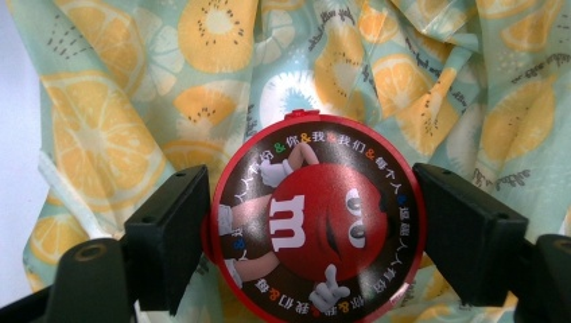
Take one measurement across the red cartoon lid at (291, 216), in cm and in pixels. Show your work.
Actual size ≈ 6.3 cm
Endpoints: (210, 216), (424, 216)
Size in pixels = 424 - 210 = 214 px
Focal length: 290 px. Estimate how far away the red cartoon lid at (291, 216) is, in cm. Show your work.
Distance from the camera = focal length * actual size / size in pixels = 290 * 6.3 / 214 = 8.5 cm
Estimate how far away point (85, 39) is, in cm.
11.2
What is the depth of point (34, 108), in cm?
15.3
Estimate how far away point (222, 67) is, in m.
0.137
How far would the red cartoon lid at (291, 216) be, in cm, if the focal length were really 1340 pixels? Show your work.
Distance from the camera = focal length * actual size / size in pixels = 1340 * 6.3 / 214 = 39.4 cm
